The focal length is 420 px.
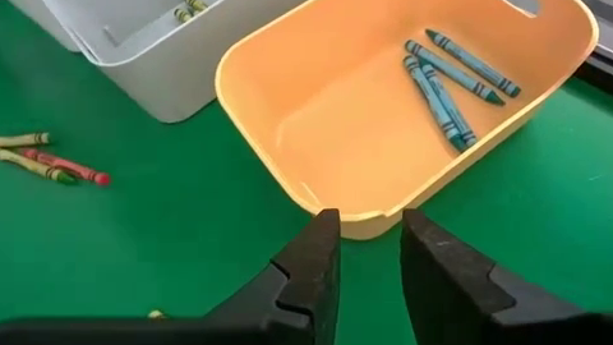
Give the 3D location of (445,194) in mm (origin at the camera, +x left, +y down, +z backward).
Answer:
(-93, 15, -273)

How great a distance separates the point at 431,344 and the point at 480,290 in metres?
0.024

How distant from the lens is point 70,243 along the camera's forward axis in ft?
1.019

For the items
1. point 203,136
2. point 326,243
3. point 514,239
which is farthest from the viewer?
point 203,136

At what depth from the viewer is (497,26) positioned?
28.4 centimetres

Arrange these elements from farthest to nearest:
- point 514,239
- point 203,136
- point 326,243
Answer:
point 203,136
point 514,239
point 326,243

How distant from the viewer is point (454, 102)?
0.298 meters

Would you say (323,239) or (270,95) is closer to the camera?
(323,239)

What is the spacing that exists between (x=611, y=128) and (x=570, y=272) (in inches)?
4.41

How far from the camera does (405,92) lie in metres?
0.312

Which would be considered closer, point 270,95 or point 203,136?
point 270,95

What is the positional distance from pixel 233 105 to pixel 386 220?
112 millimetres

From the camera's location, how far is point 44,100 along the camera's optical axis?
15.21 inches

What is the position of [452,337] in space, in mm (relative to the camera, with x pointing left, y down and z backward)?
(-25, 29, -70)

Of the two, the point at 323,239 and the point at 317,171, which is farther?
the point at 317,171

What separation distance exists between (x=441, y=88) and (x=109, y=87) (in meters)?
0.285

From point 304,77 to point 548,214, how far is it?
19.0cm

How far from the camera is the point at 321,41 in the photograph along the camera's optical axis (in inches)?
11.42

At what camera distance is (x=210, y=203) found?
0.304 metres

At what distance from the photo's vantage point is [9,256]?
315mm

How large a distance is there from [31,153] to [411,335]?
0.324m

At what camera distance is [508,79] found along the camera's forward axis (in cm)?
29.2

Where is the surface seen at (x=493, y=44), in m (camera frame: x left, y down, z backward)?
(-0.138, -0.095, -0.294)
